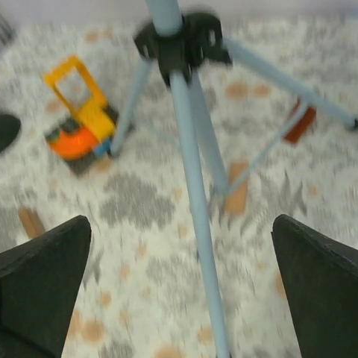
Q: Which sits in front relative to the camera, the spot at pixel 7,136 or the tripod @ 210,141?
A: the tripod @ 210,141
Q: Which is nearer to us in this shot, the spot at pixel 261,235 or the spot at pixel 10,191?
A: the spot at pixel 261,235
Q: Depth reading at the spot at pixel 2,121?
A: about 25.0 in
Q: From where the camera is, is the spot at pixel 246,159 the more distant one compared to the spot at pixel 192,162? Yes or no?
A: yes
